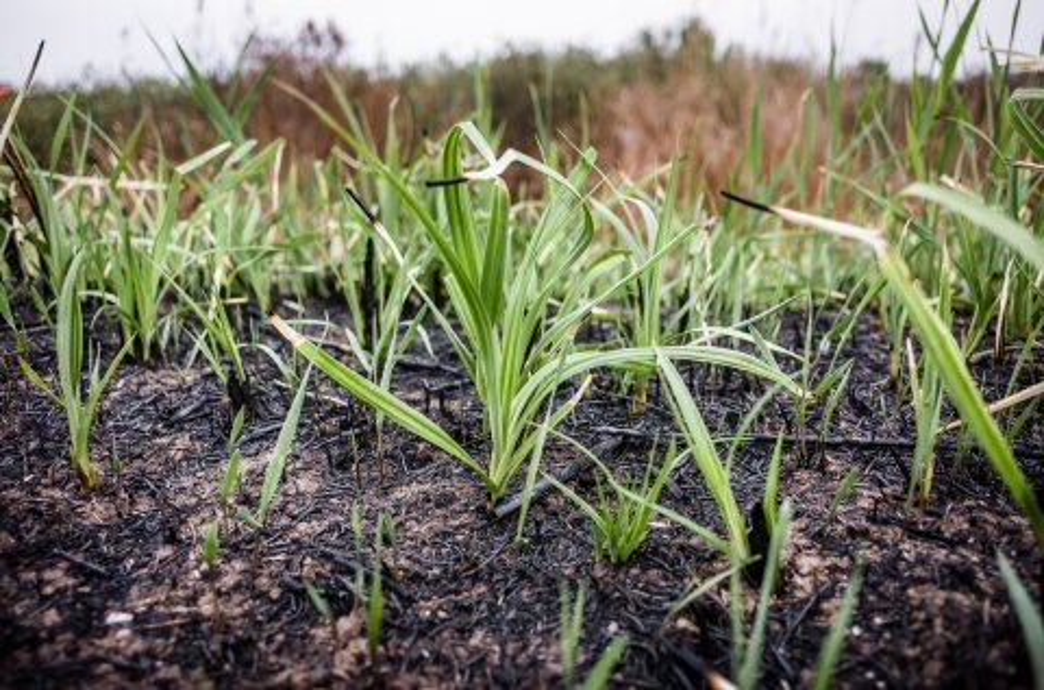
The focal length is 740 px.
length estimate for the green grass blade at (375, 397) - 7.8 in
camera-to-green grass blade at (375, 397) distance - 22.2 in
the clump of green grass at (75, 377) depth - 23.5 in
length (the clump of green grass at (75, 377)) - 7.2 in
